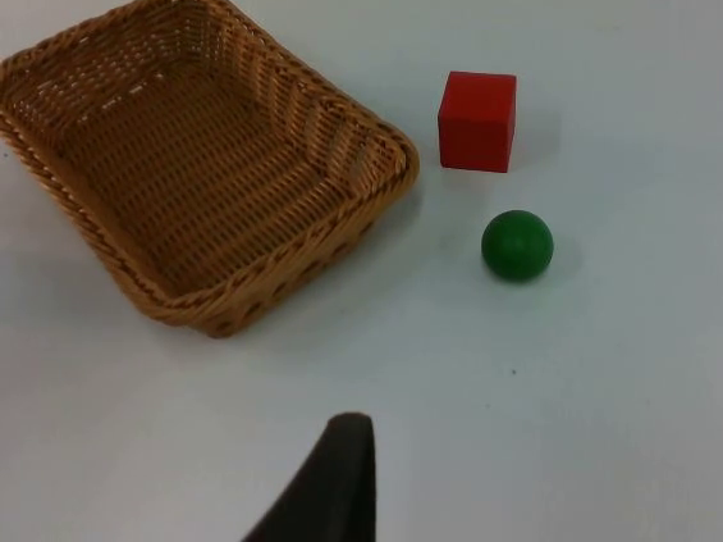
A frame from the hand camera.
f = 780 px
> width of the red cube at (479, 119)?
5.1 centimetres
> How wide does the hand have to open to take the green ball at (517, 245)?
4.2 centimetres
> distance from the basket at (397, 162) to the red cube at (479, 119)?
7.1 centimetres
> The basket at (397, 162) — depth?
47.2 centimetres
